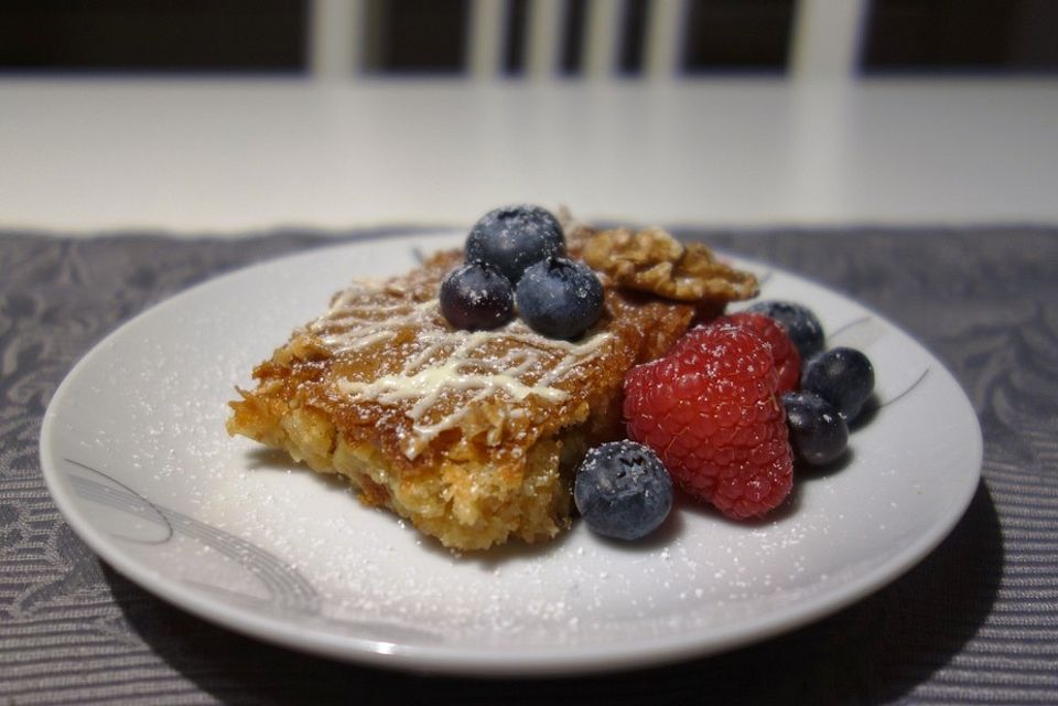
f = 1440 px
Could you tell me the width of the raspberry located at (714, 419)?
[a] 107mm [b] 25mm [c] 52mm
=> [b] 25mm
Could you tell me the width of the blueberry located at (623, 490)?
[a] 17mm [b] 28mm
=> [a] 17mm
Judging from the image, how far is the white plate located at (424, 591) from the walnut piece located at (666, 266)?
[a] 234mm [b] 145mm [c] 55mm [d] 89mm
=> [d] 89mm
How long is the walnut piece located at (666, 266), measured along its longest visible side?
[a] 17mm [b] 37mm
=> [b] 37mm
